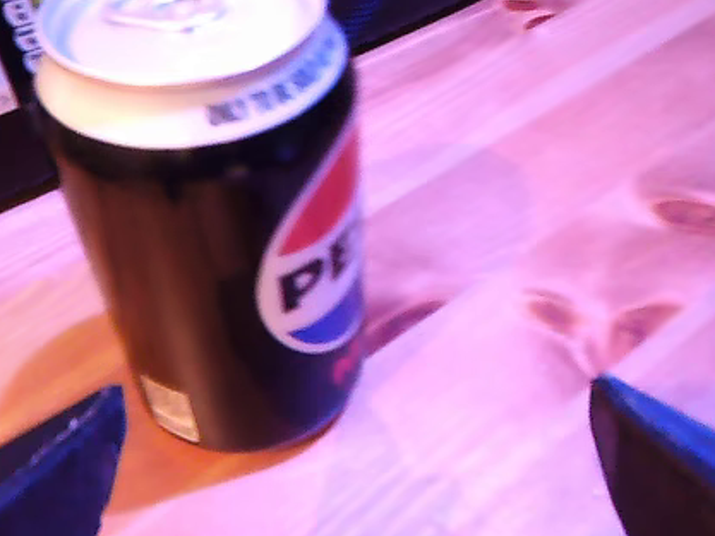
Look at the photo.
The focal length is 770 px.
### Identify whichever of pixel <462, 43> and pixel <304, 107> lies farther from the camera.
pixel <462, 43>

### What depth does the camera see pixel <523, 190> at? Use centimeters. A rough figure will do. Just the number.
28

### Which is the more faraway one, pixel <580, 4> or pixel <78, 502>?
pixel <580, 4>

